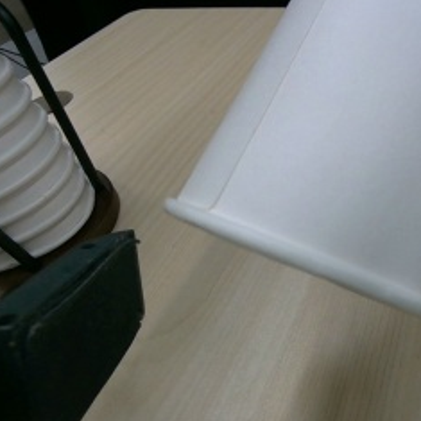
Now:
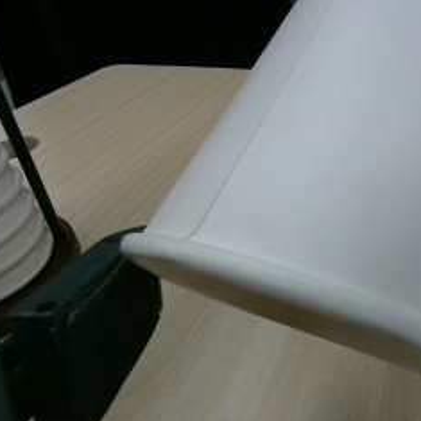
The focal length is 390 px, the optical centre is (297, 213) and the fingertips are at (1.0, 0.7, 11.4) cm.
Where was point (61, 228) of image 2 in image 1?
[101, 181]
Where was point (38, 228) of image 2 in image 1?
[80, 182]
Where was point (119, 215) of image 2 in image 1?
[153, 166]
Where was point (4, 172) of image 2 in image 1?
[45, 131]
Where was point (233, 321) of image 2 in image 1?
[261, 266]
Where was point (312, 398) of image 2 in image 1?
[333, 334]
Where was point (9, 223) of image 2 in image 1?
[55, 178]
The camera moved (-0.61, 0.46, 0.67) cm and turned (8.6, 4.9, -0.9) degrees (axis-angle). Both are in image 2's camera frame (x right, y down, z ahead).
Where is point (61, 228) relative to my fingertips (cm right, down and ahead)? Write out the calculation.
Same point in image 1: (101, 181)
Lens distortion: small
With the camera's turn undone = (101, 181) rotated by (-8.6, -4.9, 0.9) degrees = (58, 236)
Parallax in y = 236 − 228 = 8 px, too small to triangulate
Depth ≈ 23.4 cm
Right of the camera = (x − centre x) × depth / focal length = (61 − 297) × 23.4 / 390 = -14.2 cm
Down from the camera = (y − centre y) × depth / focal length = (228 − 213) × 23.4 / 390 = 0.9 cm
From the fingertips = (right, down, depth) − fingertips = (-14.2, 0.9, 23.4) − (1.0, 0.7, 11.4) = (-15.2, 0.2, 12.0) cm
Between the fingers? no
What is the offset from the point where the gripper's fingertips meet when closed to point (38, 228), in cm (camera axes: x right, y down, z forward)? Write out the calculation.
Same point in image 1: (80, 182)
Lens distortion: small
With the camera's turn undone = (80, 182) rotated by (-8.6, -4.9, 0.9) degrees = (34, 237)
Parallax in y = 237 − 228 = 9 px, too small to triangulate
Depth ≈ 21.3 cm
Right of the camera ≈ -14.3 cm
Down from the camera ≈ 0.8 cm
From the fingertips = (right, down, depth) − fingertips = (-14.3, 0.8, 21.3) − (1.0, 0.7, 11.4) = (-15.3, 0.1, 9.9) cm
Between the fingers? no
